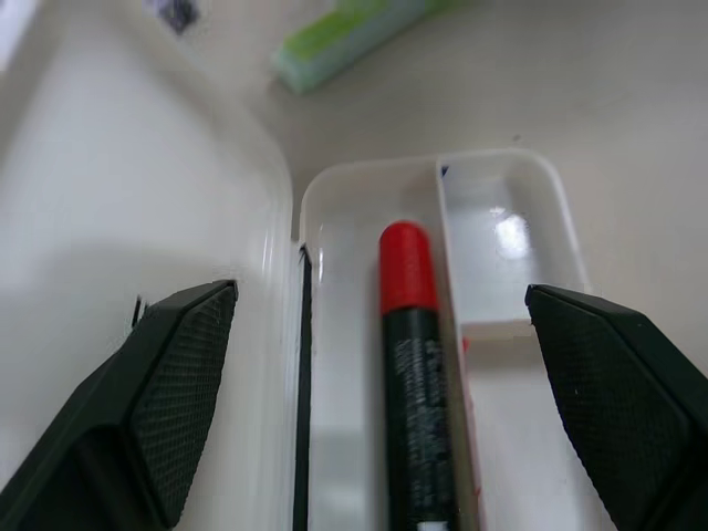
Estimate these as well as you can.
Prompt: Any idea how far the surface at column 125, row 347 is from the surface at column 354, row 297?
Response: 10.3 centimetres

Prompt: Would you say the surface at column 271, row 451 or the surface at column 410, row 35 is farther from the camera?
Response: the surface at column 410, row 35

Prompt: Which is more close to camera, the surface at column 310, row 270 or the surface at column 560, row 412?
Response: the surface at column 560, row 412

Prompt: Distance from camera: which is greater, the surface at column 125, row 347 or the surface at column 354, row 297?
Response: the surface at column 354, row 297

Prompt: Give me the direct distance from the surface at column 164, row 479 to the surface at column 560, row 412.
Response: 7.4 centimetres

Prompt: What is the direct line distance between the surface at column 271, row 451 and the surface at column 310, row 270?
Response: 6.6 centimetres

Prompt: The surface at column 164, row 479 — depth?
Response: 6.5 centimetres

